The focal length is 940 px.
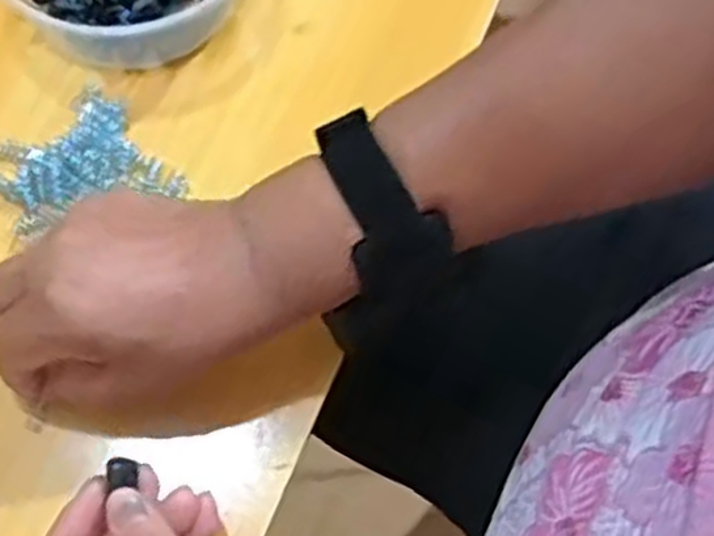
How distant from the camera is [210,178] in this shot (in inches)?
17.72

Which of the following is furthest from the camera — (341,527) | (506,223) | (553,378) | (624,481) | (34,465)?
(341,527)

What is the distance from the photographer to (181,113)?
1.530 feet

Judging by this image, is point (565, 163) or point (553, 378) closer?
point (565, 163)

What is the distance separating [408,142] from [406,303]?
271 mm

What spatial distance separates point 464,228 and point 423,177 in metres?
0.024

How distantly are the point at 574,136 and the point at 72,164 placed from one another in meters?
0.227

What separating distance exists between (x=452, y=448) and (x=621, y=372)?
0.915 ft

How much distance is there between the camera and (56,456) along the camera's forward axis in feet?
1.300

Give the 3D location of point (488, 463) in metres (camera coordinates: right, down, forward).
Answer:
(0.083, 0.127, 0.627)

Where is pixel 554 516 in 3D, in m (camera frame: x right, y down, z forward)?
(0.068, 0.088, 0.341)

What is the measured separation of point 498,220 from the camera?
348 millimetres

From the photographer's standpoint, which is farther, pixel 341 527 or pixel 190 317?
pixel 341 527

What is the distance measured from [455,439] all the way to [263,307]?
1.021 feet

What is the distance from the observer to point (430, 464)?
626mm

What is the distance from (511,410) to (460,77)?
33.1 centimetres

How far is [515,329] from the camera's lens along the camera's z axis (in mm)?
610

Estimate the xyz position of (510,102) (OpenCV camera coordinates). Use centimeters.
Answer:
(4.9, -5.4, 32.9)

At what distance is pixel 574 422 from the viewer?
36.3 centimetres

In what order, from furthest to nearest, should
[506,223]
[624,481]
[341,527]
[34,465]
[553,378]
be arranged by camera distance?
1. [341,527]
2. [553,378]
3. [34,465]
4. [506,223]
5. [624,481]

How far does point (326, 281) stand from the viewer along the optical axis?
1.153 feet

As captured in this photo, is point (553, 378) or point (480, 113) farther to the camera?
point (553, 378)

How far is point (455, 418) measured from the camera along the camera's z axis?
62.3 centimetres
